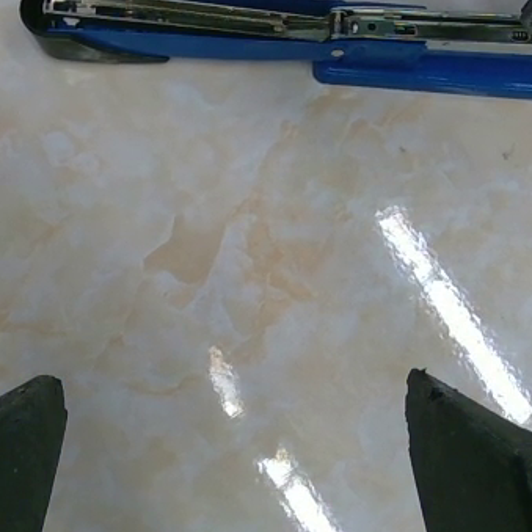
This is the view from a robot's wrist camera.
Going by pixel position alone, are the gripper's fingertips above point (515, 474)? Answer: yes
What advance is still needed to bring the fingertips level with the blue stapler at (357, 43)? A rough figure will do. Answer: 0.19 metres
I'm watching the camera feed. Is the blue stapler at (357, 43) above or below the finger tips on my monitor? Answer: above
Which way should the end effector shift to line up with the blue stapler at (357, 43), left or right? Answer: right
